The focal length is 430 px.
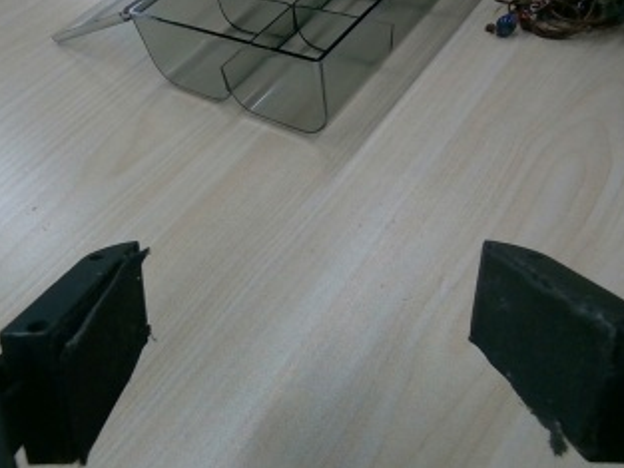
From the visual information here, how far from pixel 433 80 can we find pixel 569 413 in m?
0.188

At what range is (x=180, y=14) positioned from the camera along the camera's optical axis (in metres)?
0.247

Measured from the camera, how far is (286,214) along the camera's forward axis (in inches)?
7.48

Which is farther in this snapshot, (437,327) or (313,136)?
(313,136)

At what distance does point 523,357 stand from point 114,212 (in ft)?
0.603

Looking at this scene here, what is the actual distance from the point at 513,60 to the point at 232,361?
0.201 meters

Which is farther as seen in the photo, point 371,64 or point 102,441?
point 371,64

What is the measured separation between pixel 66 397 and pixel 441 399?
4.48 inches

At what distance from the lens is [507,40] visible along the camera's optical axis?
23.8cm

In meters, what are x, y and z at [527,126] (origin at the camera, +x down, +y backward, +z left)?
(-0.048, -0.201, -0.096)

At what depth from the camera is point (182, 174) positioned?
213mm

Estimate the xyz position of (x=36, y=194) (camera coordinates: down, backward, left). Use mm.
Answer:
(-21, -218, 147)

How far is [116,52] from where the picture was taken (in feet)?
0.946

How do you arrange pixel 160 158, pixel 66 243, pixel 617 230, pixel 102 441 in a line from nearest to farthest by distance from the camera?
pixel 102 441, pixel 617 230, pixel 66 243, pixel 160 158

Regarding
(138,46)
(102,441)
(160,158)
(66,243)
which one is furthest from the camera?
(138,46)

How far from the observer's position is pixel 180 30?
21.6 cm

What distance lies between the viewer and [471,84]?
0.222 meters

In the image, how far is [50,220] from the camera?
0.206 meters

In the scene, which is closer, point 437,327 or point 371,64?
point 437,327

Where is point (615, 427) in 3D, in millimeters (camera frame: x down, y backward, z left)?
(30, -70, -46)

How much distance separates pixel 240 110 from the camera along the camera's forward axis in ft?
0.770

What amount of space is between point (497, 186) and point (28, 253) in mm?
213
